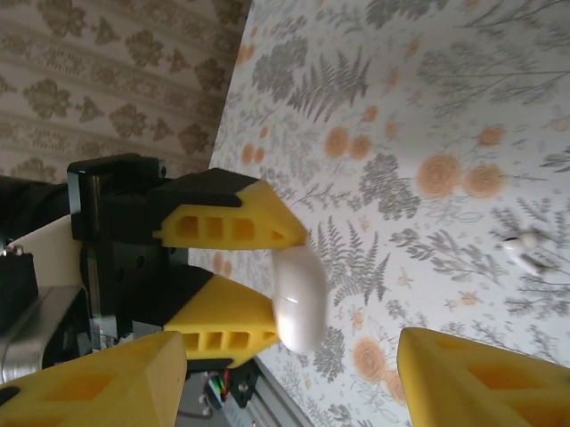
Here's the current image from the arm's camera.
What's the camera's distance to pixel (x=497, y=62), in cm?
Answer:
29.0 centimetres
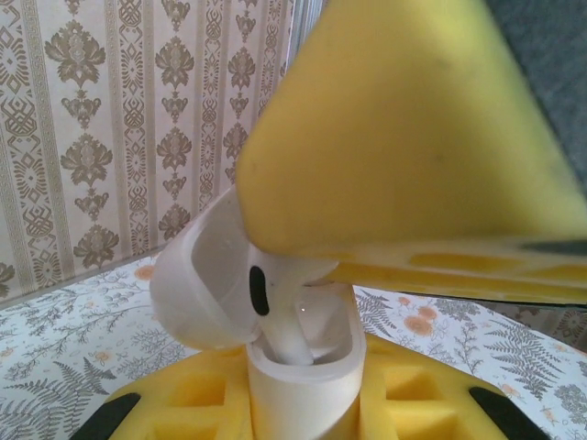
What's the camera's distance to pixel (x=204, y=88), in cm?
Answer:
60.1 centimetres
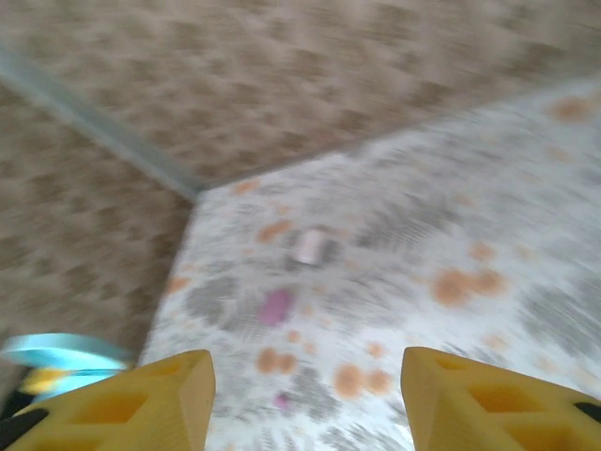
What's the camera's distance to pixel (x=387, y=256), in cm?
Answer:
51.4 centimetres
